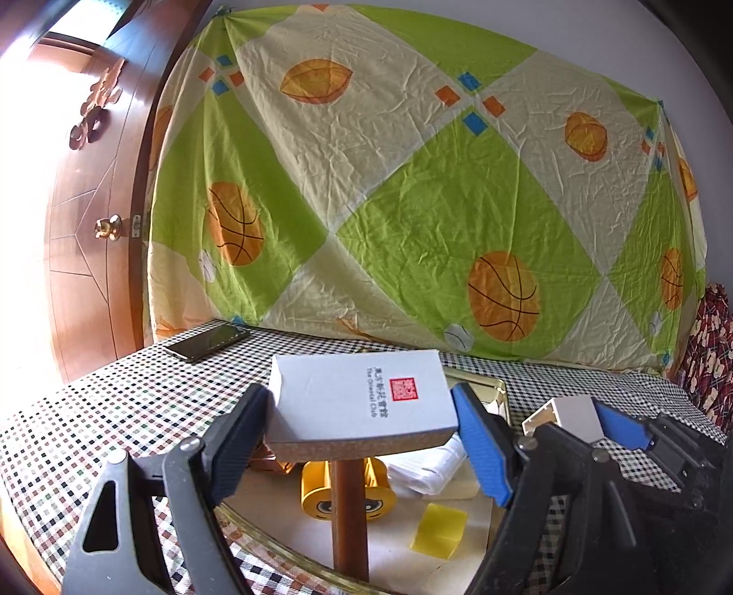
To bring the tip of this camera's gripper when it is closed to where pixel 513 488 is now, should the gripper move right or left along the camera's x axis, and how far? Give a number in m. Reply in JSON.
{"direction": "right", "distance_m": 0.043}

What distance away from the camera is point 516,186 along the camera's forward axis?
0.40 m

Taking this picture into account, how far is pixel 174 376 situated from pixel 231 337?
0.15 metres

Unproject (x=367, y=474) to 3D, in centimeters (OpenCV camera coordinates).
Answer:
(0.6, 10.7, 16.3)

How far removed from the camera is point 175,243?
500 millimetres

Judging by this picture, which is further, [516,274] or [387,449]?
[516,274]

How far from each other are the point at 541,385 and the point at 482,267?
0.757 ft

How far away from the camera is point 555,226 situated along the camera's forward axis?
0.40 metres

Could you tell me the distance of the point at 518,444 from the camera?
70mm

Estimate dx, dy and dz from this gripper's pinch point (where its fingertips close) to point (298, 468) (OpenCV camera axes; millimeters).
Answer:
(-48, 92, 69)

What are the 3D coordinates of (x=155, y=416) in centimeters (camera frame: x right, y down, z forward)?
(-21.7, 11.1, 22.7)

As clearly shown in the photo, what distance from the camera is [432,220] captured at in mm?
431

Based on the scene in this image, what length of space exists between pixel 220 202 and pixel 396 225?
33.1 cm

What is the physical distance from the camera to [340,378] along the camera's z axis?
4.46 inches

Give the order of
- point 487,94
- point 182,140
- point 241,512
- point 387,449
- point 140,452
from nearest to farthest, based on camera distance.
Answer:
point 387,449, point 241,512, point 140,452, point 487,94, point 182,140

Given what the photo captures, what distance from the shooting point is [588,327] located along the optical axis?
1.408 feet

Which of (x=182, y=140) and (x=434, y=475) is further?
(x=182, y=140)

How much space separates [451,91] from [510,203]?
0.23 metres

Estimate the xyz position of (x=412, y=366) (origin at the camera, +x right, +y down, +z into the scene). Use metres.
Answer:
(0.024, 0.023, 0.118)

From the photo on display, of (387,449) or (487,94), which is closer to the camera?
(387,449)

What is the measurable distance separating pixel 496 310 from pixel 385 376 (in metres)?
0.41

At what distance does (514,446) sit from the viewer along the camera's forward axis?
0.228ft

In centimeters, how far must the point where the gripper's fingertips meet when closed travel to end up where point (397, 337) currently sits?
39.5

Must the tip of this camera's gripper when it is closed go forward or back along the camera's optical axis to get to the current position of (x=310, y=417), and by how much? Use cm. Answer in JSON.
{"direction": "back", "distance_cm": 3.0}

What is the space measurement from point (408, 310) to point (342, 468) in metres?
0.39

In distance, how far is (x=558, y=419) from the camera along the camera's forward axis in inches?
4.36

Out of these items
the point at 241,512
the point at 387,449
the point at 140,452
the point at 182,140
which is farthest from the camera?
the point at 182,140
